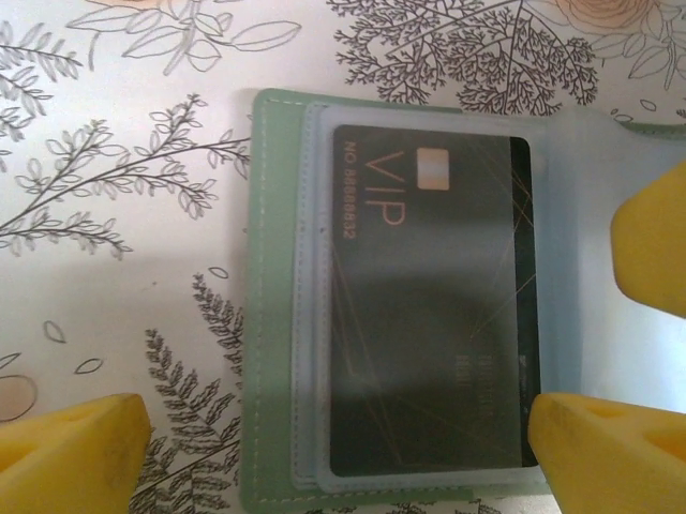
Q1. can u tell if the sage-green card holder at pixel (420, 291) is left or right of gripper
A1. right

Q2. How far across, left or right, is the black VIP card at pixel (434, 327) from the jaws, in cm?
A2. right 2.0cm

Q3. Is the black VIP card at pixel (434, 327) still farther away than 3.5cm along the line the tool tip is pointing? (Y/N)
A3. N

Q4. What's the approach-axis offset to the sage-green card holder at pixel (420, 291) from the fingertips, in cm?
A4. 2.0cm

